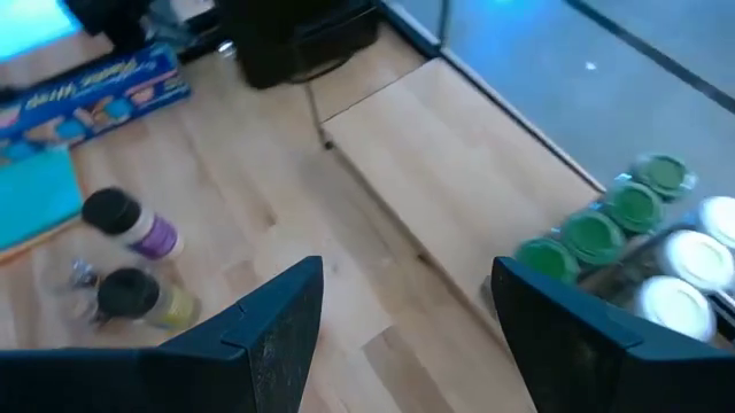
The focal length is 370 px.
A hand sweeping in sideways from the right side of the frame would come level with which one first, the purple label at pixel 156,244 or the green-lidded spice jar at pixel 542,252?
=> the green-lidded spice jar
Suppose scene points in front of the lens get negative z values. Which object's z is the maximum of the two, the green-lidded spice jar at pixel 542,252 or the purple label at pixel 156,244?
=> the green-lidded spice jar
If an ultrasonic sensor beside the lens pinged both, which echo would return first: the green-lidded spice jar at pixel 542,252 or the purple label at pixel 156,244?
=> the green-lidded spice jar
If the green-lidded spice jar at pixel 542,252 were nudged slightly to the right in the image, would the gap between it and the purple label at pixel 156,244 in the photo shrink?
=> no
